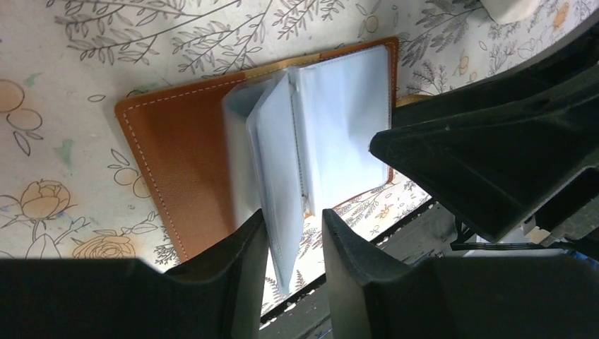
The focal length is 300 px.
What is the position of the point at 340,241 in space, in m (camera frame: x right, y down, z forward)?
(0.013, 0.022, 0.097)

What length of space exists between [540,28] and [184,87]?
30.1 centimetres

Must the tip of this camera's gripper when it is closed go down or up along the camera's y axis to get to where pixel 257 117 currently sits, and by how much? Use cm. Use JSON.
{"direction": "up", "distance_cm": 3.9}

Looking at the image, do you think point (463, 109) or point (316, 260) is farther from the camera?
point (316, 260)

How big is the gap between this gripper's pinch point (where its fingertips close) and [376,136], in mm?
63

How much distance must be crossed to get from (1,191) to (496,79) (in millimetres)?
237

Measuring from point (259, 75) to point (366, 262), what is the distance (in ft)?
0.352

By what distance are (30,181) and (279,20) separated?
0.129 meters

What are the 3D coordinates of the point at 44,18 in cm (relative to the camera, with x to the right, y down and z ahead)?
(-9.1, -5.4, 10.6)

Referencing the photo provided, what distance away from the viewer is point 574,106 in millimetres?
110

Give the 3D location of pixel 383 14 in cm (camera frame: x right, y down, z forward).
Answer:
(4.8, -9.2, 17.6)

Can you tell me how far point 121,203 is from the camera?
14.5 centimetres

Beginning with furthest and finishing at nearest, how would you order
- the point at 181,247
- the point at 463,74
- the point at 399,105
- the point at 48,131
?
the point at 463,74 → the point at 399,105 → the point at 181,247 → the point at 48,131

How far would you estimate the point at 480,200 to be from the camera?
5.94 inches

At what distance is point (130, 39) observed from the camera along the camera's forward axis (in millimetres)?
121

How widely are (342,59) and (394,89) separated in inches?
2.01

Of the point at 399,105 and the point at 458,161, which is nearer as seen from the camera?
the point at 458,161

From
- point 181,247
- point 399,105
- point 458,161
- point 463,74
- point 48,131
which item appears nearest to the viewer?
point 48,131

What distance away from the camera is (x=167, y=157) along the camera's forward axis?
5.76 inches

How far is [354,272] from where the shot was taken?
0.066 meters

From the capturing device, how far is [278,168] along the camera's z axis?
137 millimetres

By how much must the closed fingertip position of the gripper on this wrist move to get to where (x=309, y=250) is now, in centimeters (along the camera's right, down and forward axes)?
(0.9, 3.9, 7.8)

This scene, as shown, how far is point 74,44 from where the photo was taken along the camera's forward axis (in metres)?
0.113

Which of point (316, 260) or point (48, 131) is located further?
point (316, 260)

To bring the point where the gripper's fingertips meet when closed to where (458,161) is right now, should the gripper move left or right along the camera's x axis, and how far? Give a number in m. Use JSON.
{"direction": "right", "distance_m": 0.080}

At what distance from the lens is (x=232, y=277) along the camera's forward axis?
0.066m

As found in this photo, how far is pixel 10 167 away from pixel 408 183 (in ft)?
0.811
